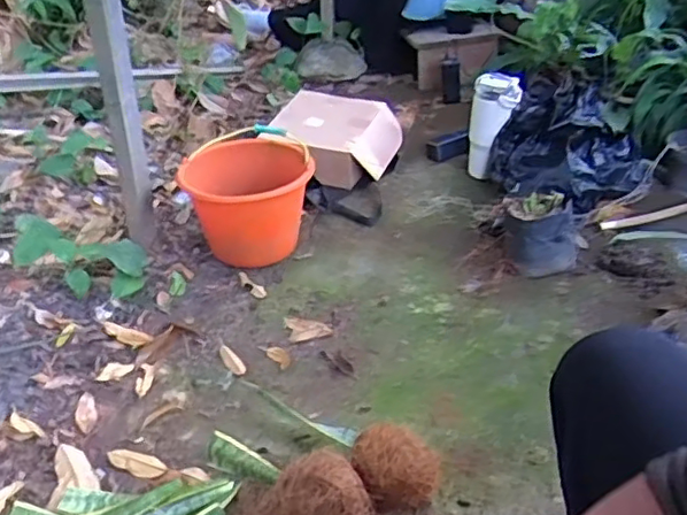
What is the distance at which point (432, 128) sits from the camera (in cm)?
180.9

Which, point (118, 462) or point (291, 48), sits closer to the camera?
point (118, 462)

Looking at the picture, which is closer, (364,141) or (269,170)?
(269,170)

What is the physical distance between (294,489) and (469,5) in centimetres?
136.1

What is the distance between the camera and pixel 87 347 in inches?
46.60

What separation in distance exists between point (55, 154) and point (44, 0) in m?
0.75

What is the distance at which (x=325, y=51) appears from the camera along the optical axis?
2.09 metres

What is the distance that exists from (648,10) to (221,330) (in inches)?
54.71

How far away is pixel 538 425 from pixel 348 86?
137.8 cm

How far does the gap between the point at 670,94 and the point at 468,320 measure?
2.291 feet

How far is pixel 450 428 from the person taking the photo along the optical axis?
1011 millimetres

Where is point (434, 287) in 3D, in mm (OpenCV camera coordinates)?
(171, 57, 1281)

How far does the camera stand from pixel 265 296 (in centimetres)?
129.8

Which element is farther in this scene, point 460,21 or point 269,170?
point 460,21

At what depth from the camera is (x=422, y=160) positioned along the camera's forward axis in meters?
1.66

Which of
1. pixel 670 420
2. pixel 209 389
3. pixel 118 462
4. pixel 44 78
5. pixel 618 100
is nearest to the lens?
pixel 670 420

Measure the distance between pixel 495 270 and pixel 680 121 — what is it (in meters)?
0.57

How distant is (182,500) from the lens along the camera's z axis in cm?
92.5

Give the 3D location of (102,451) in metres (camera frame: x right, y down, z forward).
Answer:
(-0.363, 0.292, 1.030)

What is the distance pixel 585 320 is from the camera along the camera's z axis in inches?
45.88

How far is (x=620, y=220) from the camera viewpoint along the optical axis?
4.500 ft

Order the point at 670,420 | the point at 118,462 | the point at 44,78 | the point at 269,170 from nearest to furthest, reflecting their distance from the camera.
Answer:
the point at 670,420 < the point at 118,462 < the point at 269,170 < the point at 44,78

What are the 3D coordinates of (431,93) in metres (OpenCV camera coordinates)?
(0.261, -0.486, 2.024)
